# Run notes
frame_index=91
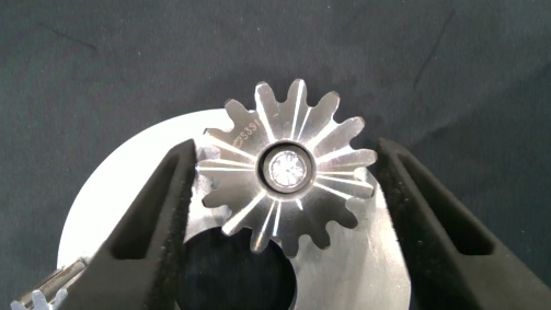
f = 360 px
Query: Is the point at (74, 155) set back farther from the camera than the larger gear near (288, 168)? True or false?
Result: true
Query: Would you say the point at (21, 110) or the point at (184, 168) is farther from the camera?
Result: the point at (21, 110)
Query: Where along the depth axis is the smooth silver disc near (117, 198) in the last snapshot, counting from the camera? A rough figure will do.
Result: 12 centimetres
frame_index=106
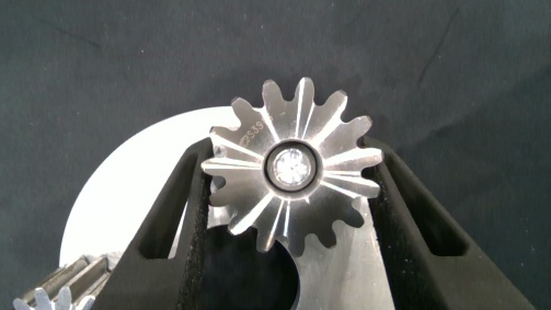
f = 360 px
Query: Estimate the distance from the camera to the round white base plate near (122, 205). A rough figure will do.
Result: 12 centimetres
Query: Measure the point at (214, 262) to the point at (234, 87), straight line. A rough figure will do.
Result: 7 centimetres
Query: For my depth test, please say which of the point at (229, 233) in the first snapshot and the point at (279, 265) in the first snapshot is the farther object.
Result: the point at (279, 265) in the first snapshot
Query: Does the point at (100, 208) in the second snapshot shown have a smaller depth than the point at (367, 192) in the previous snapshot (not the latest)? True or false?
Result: false
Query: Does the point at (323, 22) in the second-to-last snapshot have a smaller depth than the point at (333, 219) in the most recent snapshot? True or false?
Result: false
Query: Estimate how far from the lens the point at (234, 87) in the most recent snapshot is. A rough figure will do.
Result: 14 centimetres
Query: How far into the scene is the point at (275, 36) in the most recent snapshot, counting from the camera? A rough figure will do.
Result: 13 centimetres
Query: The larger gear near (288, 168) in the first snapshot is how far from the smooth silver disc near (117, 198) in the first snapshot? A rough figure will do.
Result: 6 centimetres
